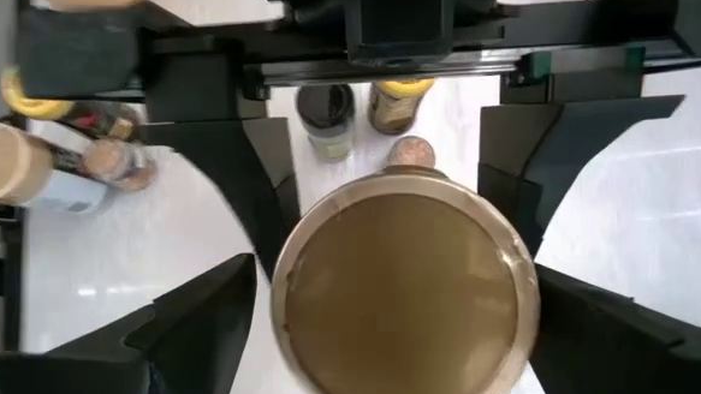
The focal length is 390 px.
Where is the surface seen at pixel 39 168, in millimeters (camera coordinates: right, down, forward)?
(-234, -21, 284)

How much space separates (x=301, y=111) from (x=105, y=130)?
19.2 cm

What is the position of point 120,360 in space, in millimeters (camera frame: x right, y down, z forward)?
(-31, 22, 52)

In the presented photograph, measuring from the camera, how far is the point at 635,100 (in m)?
0.09

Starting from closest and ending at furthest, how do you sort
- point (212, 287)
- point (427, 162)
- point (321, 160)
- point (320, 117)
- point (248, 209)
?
point (212, 287) < point (248, 209) < point (320, 117) < point (427, 162) < point (321, 160)

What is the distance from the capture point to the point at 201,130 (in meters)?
0.09

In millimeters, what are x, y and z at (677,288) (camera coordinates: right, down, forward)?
(305, 86, 362)

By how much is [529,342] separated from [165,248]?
365mm

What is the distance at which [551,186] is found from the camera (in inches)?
4.39

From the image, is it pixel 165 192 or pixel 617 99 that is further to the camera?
pixel 165 192

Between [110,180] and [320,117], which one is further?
[110,180]

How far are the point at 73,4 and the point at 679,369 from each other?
21.12 inches

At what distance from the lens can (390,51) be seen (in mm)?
75

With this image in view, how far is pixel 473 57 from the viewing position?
9.8cm

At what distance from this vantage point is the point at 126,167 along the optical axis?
336 mm

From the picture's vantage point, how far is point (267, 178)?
97 mm

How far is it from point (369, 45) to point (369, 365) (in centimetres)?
6.6

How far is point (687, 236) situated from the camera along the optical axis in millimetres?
369

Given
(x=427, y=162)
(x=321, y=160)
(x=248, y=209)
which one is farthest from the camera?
(x=321, y=160)

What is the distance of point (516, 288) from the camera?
0.269 ft

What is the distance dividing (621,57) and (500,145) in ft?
0.14

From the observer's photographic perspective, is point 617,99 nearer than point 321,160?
Yes

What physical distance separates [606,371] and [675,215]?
40.1 cm
